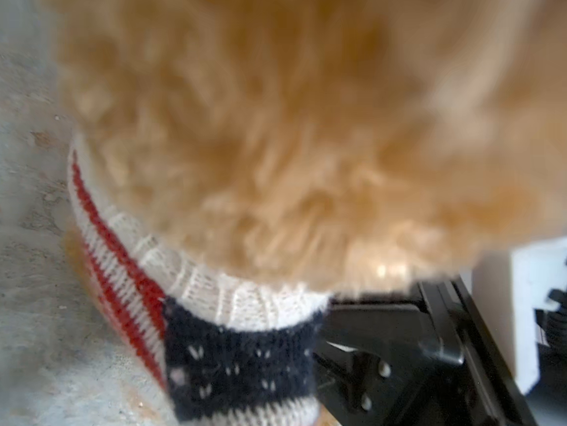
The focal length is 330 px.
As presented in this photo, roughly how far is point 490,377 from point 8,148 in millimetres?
203

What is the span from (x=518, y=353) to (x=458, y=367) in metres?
0.020

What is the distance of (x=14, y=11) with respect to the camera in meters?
0.146

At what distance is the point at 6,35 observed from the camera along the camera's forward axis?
14.0 cm

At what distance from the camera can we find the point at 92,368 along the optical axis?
0.134m

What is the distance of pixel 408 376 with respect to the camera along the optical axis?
0.419 ft

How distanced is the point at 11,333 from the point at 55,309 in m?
0.017

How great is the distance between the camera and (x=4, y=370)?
0.110m

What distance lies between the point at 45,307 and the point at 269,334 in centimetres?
11.2

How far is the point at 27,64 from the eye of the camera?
14.5cm

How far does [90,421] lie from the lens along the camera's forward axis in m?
0.128

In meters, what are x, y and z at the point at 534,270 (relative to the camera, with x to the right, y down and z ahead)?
(0.087, 0.019, 0.120)

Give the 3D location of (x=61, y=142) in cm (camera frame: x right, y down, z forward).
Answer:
(-10.0, -2.9, 14.8)

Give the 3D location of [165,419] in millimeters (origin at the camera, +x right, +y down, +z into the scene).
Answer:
(-62, 100, 156)

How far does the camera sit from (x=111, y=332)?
144 millimetres

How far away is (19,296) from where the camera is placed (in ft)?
0.393
